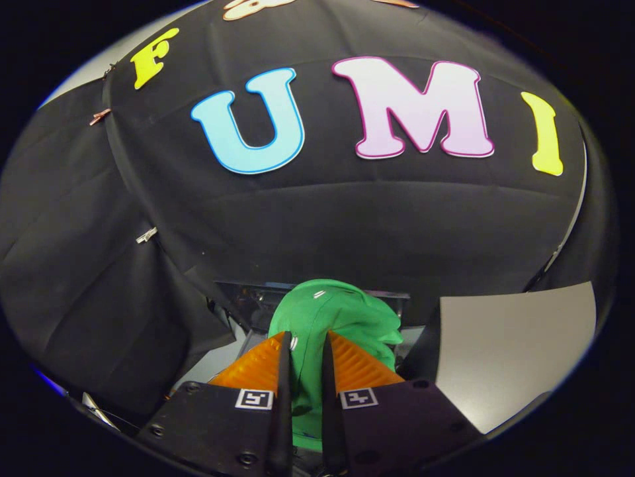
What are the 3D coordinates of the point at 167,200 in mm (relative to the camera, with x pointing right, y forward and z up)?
(-593, 704, 183)

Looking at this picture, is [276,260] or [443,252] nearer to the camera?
[443,252]

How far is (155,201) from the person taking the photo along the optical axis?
28.38 inches

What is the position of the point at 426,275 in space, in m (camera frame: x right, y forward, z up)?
(0.374, 0.667, -0.142)

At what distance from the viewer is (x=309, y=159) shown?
0.51 meters

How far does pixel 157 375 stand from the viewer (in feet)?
2.26

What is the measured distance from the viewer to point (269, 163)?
53.4 centimetres

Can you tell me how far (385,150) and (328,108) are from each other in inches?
6.75

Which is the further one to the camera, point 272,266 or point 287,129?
point 272,266

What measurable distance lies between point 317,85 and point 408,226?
1.564 ft

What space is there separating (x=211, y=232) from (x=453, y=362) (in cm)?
84.9

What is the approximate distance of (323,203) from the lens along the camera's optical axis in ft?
1.92

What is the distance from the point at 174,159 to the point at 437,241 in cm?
88.7

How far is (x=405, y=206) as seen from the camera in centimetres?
53.0

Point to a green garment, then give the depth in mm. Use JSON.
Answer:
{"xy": [336, 318], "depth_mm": 135}

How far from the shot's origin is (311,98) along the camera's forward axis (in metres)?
0.40

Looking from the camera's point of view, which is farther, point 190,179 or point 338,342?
point 190,179

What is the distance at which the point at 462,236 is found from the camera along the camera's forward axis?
0.54 metres
